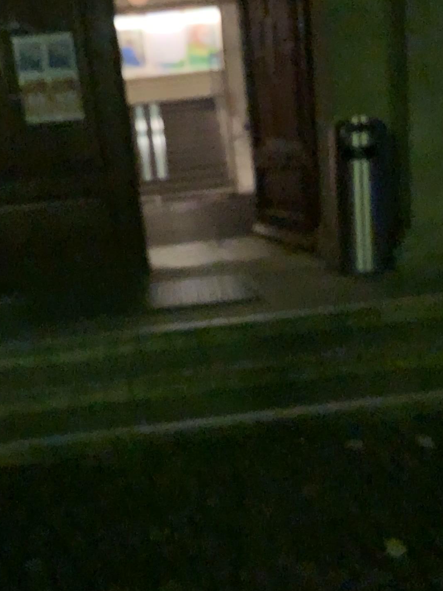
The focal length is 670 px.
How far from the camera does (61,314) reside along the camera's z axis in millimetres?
4532

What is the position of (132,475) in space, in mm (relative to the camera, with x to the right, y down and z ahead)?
(-410, 831, 3118)

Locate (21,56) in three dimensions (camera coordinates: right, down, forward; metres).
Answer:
(-1.48, -1.76, 4.94)

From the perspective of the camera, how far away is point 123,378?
3692 mm

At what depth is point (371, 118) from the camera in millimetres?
4783

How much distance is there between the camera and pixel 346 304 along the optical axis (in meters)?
4.20

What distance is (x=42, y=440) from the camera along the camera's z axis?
3409 millimetres

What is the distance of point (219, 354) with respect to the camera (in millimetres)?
3886

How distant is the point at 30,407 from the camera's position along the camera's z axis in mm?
3603

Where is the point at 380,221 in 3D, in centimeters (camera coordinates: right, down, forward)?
(109, -51, 461)

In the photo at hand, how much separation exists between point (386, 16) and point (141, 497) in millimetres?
3621

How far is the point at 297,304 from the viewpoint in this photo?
4.27 metres

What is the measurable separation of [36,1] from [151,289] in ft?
7.46

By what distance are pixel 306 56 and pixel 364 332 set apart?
7.24ft

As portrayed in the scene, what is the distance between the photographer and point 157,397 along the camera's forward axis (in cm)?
360
